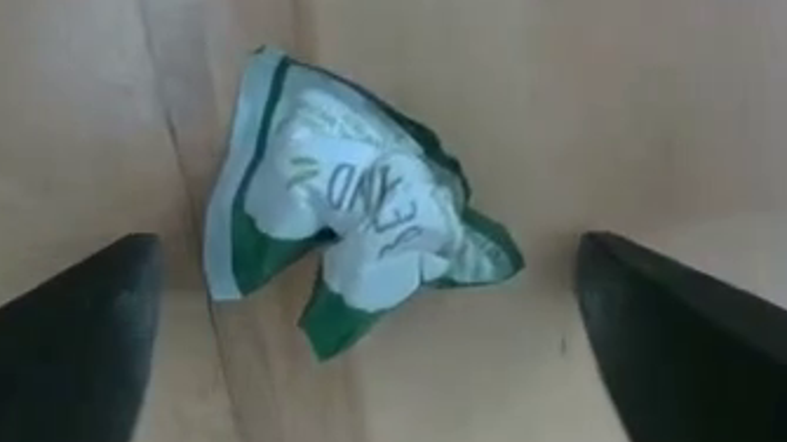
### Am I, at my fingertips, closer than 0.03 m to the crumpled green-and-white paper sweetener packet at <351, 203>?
Yes

